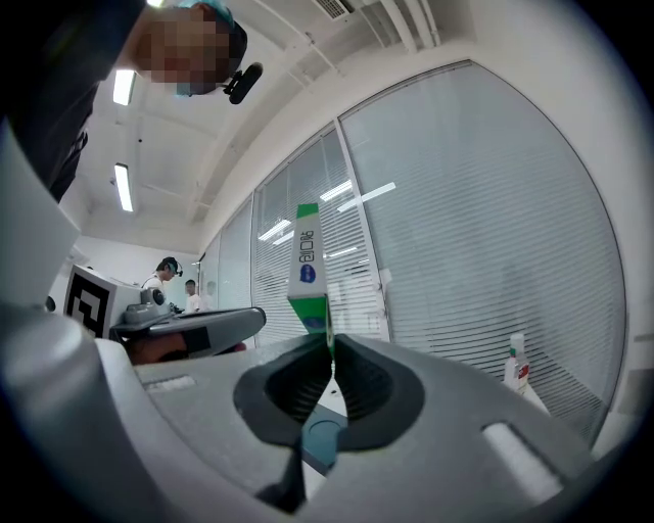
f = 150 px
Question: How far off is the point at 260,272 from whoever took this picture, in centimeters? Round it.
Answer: roughly 124 centimeters

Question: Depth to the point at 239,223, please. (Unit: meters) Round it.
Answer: roughly 1.74 meters

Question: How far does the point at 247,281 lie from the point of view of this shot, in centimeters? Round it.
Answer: roughly 137 centimeters

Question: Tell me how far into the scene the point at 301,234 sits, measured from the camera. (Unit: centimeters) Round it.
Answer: roughly 12 centimeters

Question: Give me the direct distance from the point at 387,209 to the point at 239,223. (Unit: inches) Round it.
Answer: roughly 70 inches

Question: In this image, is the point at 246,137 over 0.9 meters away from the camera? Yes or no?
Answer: yes

